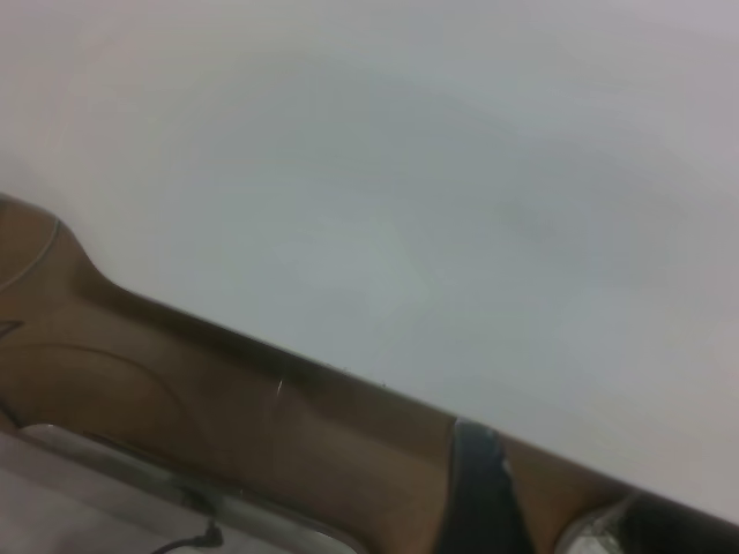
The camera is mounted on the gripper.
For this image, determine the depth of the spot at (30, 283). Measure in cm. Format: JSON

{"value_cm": 37.4}

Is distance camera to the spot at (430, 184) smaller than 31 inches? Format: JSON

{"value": true}

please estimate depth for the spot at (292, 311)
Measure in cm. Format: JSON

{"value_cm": 36.6}

